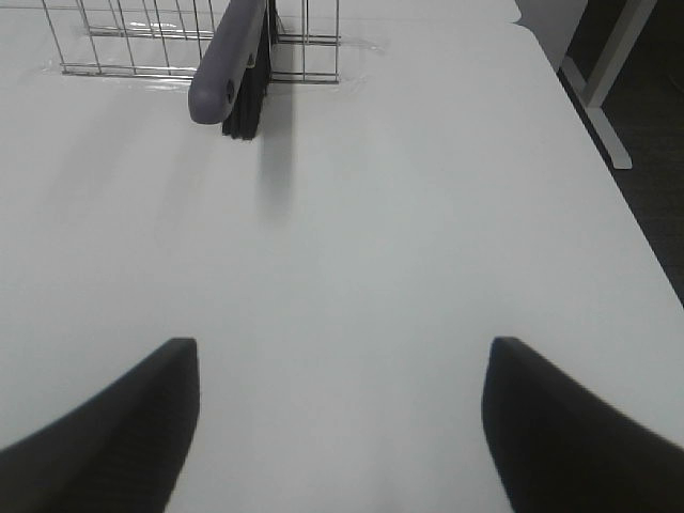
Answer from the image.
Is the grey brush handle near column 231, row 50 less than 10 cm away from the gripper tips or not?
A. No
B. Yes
A
